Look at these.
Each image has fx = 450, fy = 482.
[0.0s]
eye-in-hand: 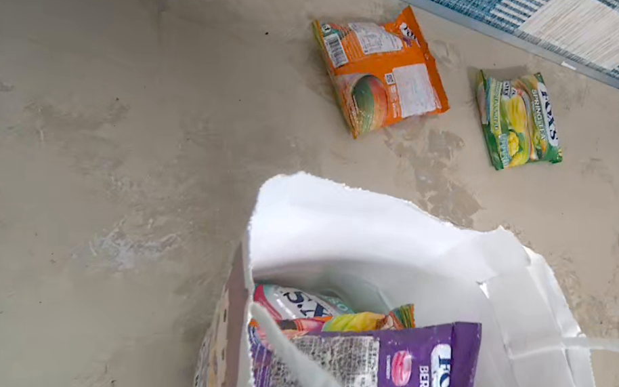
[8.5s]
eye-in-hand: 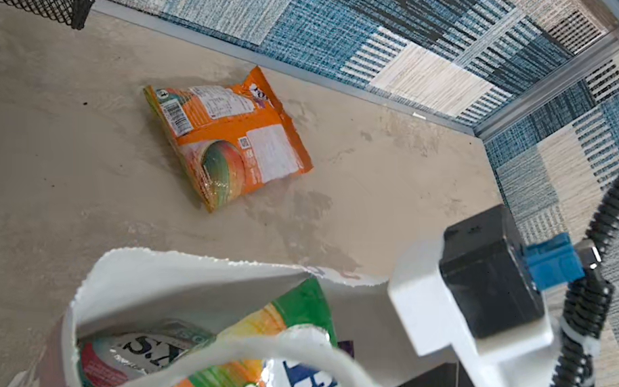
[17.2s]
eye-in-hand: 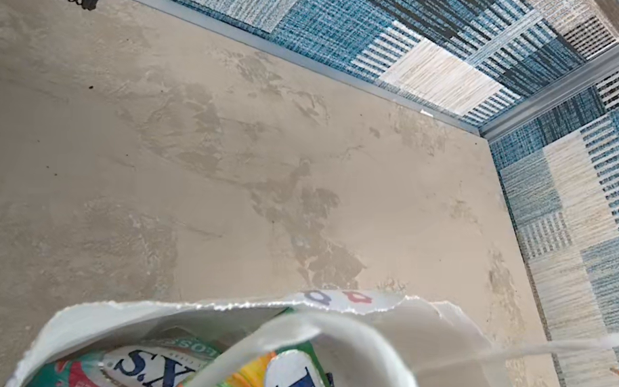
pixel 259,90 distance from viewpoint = 582 mm
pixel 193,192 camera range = 479 mm
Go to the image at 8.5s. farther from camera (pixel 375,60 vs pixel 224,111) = pixel 375,60
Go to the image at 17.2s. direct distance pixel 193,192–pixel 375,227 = 246 mm
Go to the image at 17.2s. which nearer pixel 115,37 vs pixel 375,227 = pixel 115,37
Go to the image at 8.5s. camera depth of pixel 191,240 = 489 mm
